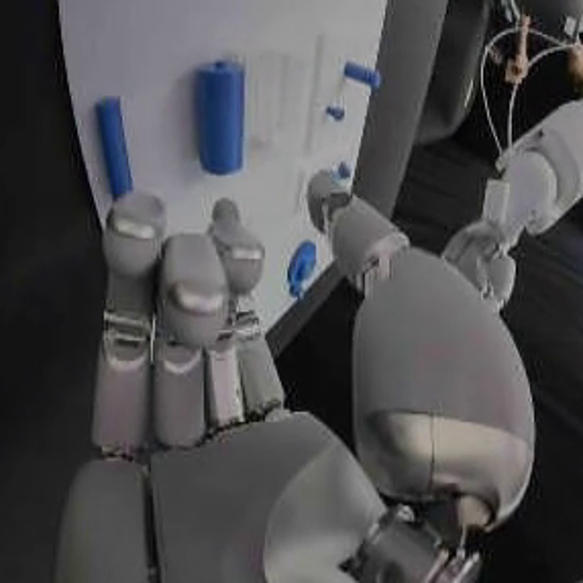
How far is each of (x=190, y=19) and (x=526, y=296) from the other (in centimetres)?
168.1

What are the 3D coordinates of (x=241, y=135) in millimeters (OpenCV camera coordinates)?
(-34, -85, 174)

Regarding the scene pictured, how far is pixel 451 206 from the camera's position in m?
1.706

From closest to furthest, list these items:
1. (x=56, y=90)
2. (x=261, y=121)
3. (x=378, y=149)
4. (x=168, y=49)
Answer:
(x=56, y=90) → (x=168, y=49) → (x=261, y=121) → (x=378, y=149)

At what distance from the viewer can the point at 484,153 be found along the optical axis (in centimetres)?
218.5

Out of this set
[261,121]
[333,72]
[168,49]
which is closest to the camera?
[168,49]

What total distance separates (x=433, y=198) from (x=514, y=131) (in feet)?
3.592

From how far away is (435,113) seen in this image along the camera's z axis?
1.142 meters

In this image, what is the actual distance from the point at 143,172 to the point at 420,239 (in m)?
1.524

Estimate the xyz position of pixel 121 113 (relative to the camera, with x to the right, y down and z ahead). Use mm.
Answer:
(-100, -81, 128)

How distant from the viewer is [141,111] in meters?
0.138

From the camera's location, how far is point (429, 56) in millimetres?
509

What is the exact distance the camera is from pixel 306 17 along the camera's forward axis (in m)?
0.198

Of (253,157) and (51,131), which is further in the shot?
(253,157)

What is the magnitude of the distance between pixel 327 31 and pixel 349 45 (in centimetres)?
5.3

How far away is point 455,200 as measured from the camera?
1.765 meters

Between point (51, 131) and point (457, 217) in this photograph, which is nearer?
point (51, 131)

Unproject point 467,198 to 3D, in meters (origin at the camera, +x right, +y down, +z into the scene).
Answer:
(1.376, -0.550, 1.833)

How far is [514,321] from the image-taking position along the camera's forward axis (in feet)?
3.454

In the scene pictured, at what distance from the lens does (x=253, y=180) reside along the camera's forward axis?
0.838ft

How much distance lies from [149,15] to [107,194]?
3.58 inches

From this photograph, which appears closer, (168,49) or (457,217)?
(168,49)

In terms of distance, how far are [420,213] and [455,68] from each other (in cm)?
74.1
